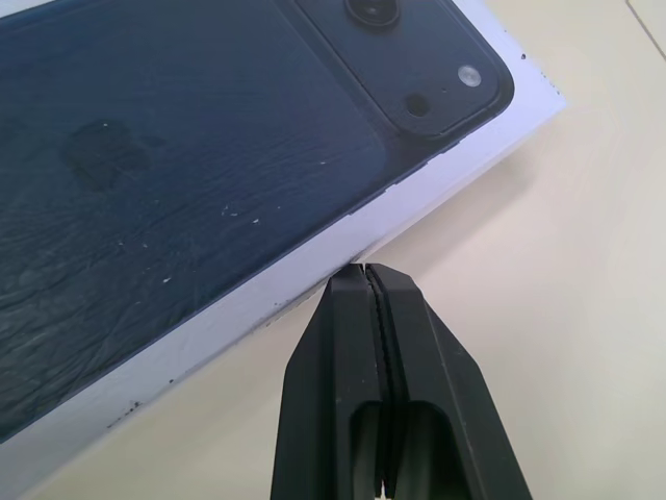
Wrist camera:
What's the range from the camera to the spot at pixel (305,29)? about 0.105 m
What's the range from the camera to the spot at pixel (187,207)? about 0.090 m
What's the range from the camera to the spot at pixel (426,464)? about 0.059 m
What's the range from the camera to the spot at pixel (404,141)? about 0.103 m
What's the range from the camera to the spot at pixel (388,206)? about 0.098 m
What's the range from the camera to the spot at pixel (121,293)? about 0.083 m
